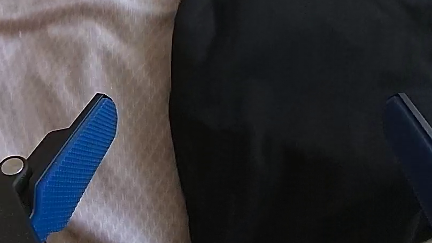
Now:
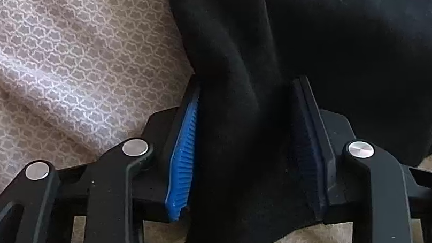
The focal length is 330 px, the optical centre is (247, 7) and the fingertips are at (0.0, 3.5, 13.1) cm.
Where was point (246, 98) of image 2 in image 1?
[243, 230]
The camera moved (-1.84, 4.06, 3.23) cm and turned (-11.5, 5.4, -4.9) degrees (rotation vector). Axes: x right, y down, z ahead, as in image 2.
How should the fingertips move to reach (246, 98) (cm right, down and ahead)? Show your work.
Same point in image 1: (243, 230)
Lens distortion: too large to triangulate
Depth ≈ 10.2 cm
Right of the camera = (x − centre x) × depth / focal length = (246 − 247) × 10.2 / 330 = 0.0 cm
Down from the camera = (y − centre y) × depth / focal length = (98 − 7) × 10.2 / 330 = 2.8 cm
From the fingertips = (right, down, depth) − fingertips = (0.0, 2.8, 10.2) − (0.0, 3.5, 13.1) = (0.0, -0.7, -2.9) cm
Between the fingers? maybe
